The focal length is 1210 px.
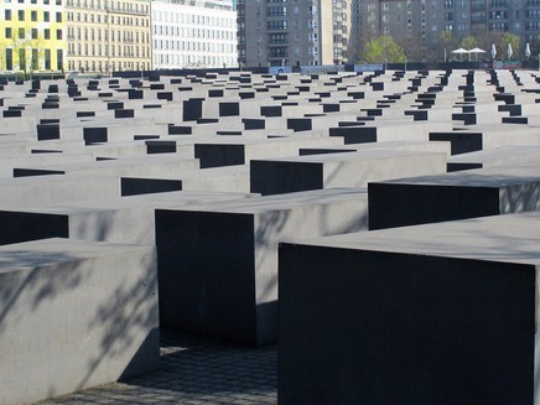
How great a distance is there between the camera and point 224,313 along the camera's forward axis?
8639 mm

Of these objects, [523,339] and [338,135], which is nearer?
[523,339]

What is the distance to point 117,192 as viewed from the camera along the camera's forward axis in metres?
11.8

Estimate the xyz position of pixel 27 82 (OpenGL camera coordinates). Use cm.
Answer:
(-1453, 721, -7236)

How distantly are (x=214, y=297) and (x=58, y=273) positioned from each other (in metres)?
1.86

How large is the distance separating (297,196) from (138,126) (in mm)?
13611

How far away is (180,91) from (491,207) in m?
42.2

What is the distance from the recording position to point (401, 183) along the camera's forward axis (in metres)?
8.94

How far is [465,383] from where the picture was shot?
4136 mm

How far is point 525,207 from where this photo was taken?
29.0ft

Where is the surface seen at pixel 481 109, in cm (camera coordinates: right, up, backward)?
(481, 212, -2739)

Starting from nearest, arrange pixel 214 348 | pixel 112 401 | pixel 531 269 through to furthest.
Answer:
pixel 531 269, pixel 112 401, pixel 214 348

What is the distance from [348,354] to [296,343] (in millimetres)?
268

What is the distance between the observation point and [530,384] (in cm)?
397

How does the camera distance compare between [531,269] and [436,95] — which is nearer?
[531,269]

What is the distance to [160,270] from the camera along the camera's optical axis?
9.01 metres

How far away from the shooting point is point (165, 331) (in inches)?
353

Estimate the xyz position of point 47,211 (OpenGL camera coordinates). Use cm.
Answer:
(-169, -6, -922)

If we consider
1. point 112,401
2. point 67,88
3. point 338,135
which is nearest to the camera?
point 112,401

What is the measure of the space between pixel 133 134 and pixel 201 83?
134ft

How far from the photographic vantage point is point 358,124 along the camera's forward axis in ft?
71.9

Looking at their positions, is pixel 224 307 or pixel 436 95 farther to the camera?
pixel 436 95

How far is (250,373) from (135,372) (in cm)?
71
